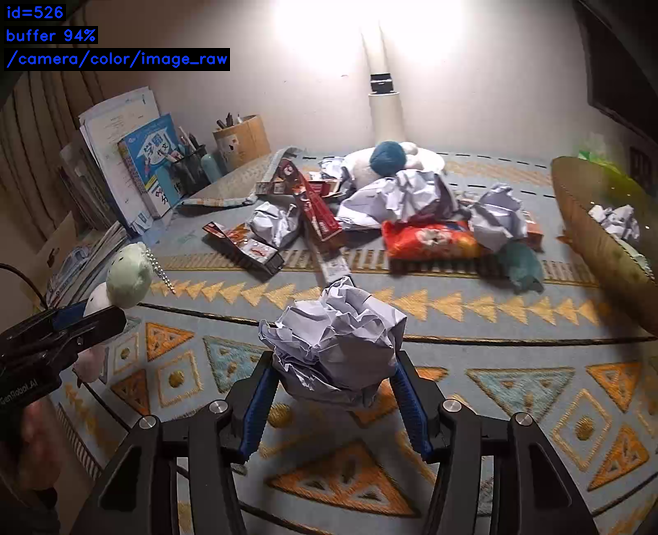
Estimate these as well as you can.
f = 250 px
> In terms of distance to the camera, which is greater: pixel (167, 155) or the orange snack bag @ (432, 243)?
pixel (167, 155)
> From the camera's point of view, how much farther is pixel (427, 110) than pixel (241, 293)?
approximately 3.9 inches
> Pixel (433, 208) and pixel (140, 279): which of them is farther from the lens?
pixel (433, 208)
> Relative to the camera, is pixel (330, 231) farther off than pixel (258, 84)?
no
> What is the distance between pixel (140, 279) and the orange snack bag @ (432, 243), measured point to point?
approximately 8.2 inches
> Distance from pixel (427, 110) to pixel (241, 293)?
approximately 15.8 inches
